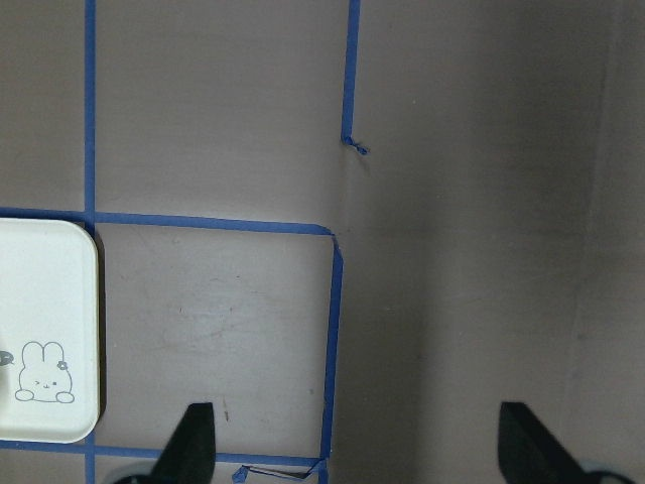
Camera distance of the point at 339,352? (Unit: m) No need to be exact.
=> Maybe 0.46 meters.
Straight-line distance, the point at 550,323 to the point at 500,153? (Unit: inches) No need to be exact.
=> Looks like 7 inches.
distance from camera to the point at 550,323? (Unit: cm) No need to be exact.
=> The camera is 46 centimeters from the point at 550,323.
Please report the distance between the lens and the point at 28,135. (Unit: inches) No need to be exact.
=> The point at 28,135 sits about 17 inches away.
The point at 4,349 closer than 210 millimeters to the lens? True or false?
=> false
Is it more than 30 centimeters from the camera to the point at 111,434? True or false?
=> true
